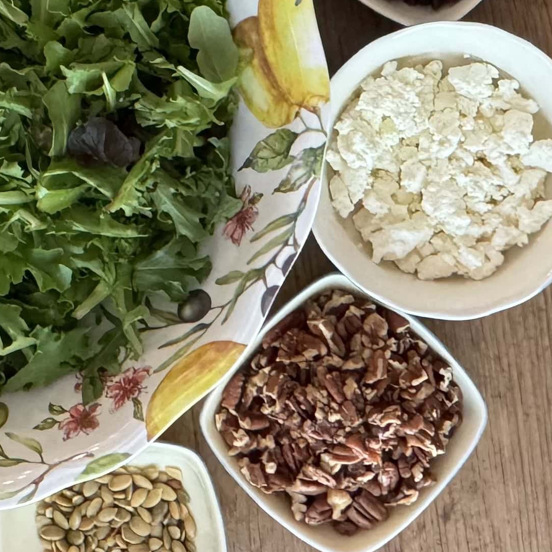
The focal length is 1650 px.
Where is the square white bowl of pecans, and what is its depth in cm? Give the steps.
Position in the image: (346, 419)
Edge pixels: (219, 460), (470, 380)
Apparent size = sqrt((470 - 219)^2 + (460 - 380)^2) = 263 px
Physical size: about 12.0 cm
Distance = focal length * physical size / apparent size = 1650 * 12.0 / 263 = 75.3 cm
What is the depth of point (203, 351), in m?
0.64
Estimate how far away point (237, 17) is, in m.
0.67
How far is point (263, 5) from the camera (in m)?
0.66
